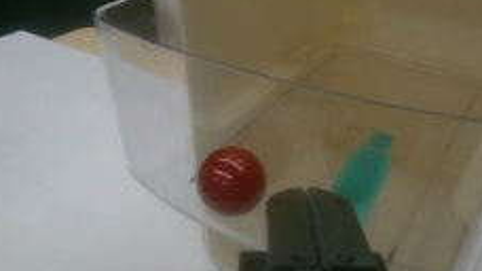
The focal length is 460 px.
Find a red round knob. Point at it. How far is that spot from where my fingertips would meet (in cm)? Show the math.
Where the fingertips would meet: at (299, 221), depth ≈ 11.2 cm
Red round knob: at (231, 178), depth ≈ 9.0 cm
Ahead = object depth - fingertip depth = 9.0 - 11.2 = -2.2 cm
Right of the fingertips ≈ -1.5 cm
Down from the fingertips ≈ -1.0 cm
Total distance = √(ahead² + right² + down²) = √((-2.2)² + (-1.5)² + (-1.0)²) = 2.8 cm
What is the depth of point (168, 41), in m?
0.17
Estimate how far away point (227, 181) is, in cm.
9.0
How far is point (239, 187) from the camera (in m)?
0.09
